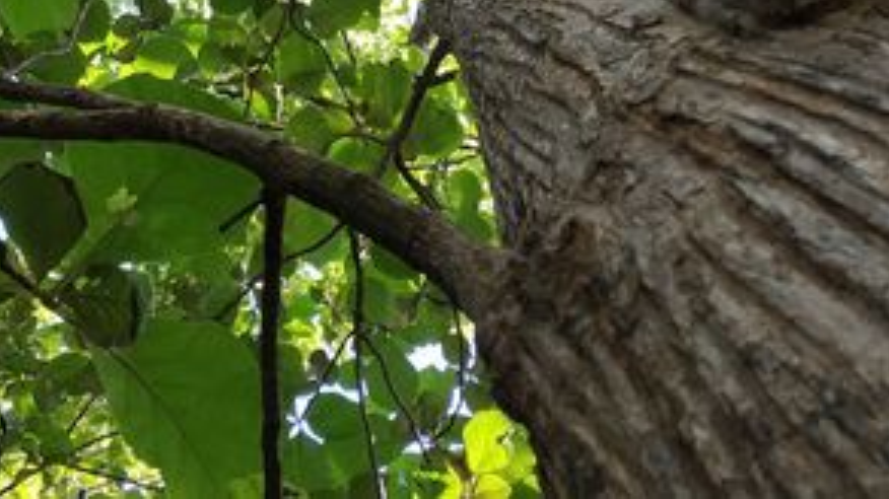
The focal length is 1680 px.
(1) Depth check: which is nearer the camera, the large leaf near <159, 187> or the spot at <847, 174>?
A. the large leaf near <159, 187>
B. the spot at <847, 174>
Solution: B
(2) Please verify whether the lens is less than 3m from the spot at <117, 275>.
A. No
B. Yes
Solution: B
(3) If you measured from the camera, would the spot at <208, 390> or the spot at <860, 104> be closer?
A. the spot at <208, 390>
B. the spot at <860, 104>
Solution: B
